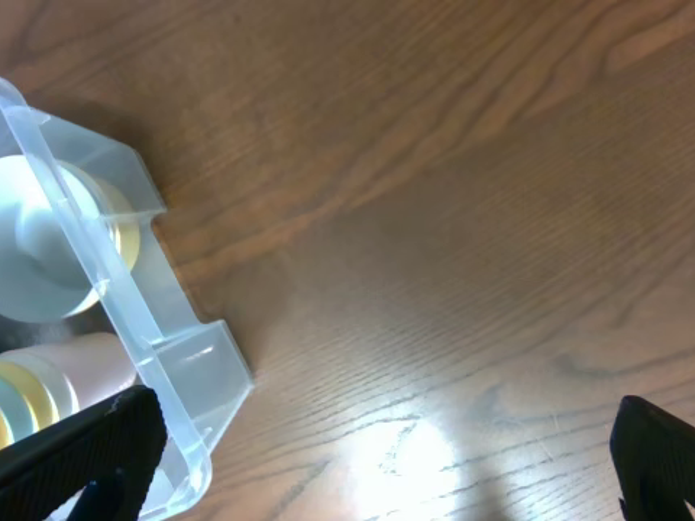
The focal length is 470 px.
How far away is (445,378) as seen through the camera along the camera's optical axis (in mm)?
380

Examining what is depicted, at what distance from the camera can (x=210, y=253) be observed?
402 millimetres

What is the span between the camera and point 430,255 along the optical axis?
0.371 metres

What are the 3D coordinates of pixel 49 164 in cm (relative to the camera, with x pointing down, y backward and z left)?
(-5.3, -27.1, 16.4)

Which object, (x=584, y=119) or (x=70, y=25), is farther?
(x=70, y=25)

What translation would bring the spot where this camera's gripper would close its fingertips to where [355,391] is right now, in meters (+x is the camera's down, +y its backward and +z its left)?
(0.075, -0.299, -0.001)

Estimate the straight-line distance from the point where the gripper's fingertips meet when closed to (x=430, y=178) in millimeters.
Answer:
293

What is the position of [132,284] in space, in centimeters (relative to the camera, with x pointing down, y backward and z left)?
(1.4, -29.3, 12.9)

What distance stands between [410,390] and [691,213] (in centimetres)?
25.7

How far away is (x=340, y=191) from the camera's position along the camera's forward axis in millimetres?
378

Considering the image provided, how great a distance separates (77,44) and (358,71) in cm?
23.7

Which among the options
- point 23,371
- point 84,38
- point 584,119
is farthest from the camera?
point 84,38

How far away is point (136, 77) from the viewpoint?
0.396 m

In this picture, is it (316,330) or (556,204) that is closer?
(556,204)

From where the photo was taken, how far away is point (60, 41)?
0.404 m

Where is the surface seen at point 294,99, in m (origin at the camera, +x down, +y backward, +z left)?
(-0.128, -0.376, 0.041)

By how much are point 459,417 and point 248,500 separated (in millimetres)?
202

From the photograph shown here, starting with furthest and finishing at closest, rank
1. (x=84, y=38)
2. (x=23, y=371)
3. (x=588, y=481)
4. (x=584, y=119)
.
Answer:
(x=84, y=38) → (x=588, y=481) → (x=584, y=119) → (x=23, y=371)

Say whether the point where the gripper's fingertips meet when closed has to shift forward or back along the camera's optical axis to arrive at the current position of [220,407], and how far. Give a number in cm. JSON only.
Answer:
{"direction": "forward", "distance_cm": 25.4}

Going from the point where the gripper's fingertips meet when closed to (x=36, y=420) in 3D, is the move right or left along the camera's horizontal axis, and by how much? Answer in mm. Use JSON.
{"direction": "left", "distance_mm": 196}

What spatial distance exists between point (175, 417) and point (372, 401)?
0.560 ft

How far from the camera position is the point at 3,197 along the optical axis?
373 mm

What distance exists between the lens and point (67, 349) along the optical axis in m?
0.361

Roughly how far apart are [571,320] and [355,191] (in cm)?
19.9

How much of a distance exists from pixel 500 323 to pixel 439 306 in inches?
1.98

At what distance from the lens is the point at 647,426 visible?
0.079 m

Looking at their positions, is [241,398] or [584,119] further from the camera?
[241,398]
